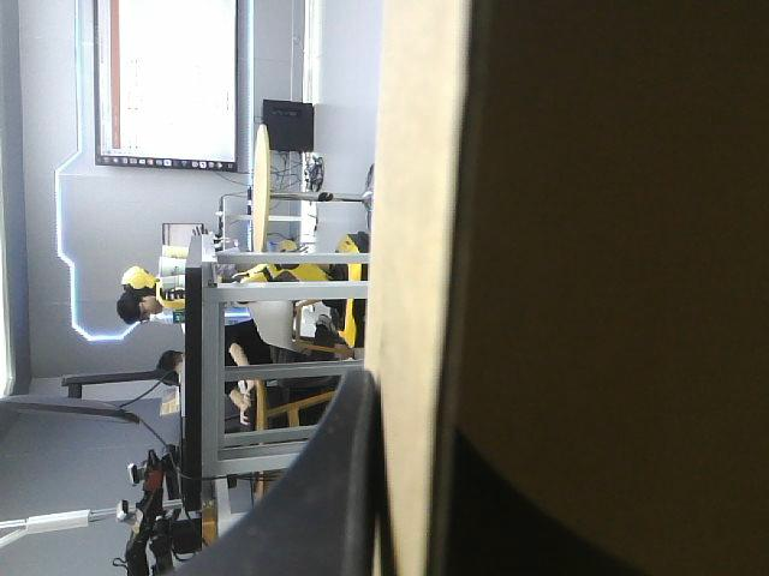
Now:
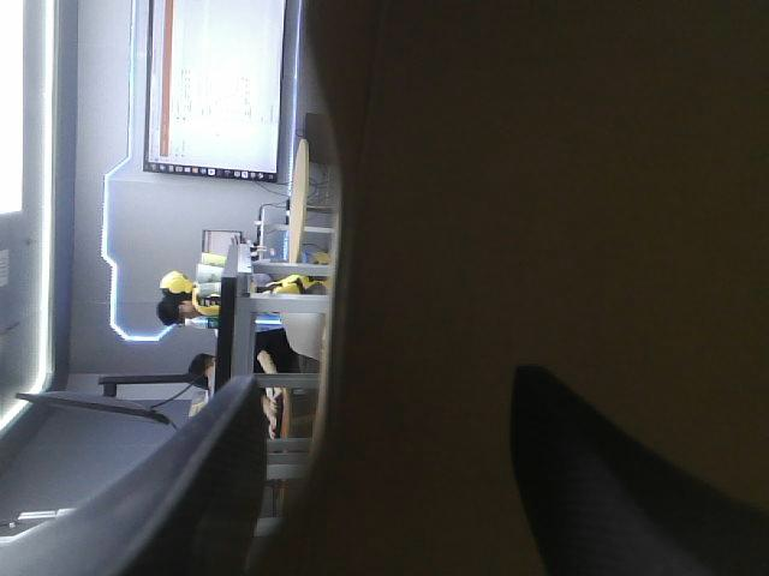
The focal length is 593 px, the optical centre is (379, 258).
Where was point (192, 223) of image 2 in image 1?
[151, 217]
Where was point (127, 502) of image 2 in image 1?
on the gripper
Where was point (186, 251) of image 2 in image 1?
[146, 246]
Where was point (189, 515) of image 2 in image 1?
on the gripper
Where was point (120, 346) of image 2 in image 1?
[83, 346]
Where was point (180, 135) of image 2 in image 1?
[133, 126]
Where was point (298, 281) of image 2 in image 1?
[265, 270]
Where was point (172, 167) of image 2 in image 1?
[126, 159]
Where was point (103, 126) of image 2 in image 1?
[51, 120]
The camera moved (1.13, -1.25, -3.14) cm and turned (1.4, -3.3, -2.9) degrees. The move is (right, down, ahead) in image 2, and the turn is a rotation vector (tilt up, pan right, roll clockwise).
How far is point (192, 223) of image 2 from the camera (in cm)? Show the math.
Match in image 1: (151, 217)
Lens distortion: small
Without the rotation = (151, 217) rotated by (-1.4, 3.3, 2.9) degrees = (192, 222)
Parallax in y = 222 - 223 = -1 px, too small to triangulate
Estimated depth ≈ 649.6 cm
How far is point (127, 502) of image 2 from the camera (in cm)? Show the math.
Match in image 1: it moves with the camera, so can't triangulate
Estimated depth ≈ 7.4 cm
